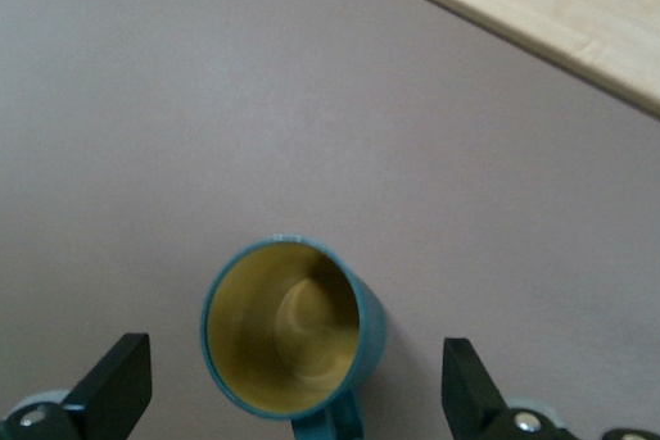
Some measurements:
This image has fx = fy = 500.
Operator: From the wrist camera view, how far is the cup seen at [292, 323] from the fingertips, in centimetres? Format: JSON
Robot: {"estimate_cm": 17}
Operator: Work out how far the gripper fingertips are from the cutting board seen at [640, 19]. (Unit: centimetres) Format: JSON
Robot: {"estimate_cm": 31}
